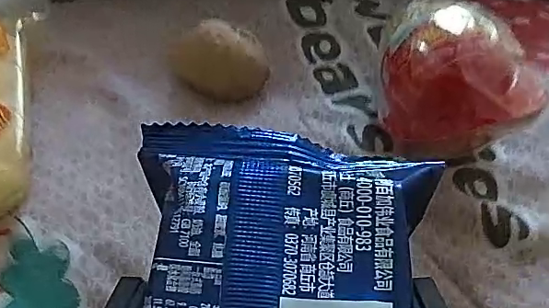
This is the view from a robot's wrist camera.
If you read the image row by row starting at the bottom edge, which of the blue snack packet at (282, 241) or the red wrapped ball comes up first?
The blue snack packet
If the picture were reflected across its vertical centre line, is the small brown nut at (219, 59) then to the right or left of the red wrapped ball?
Right
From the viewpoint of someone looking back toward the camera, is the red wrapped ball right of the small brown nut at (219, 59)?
No
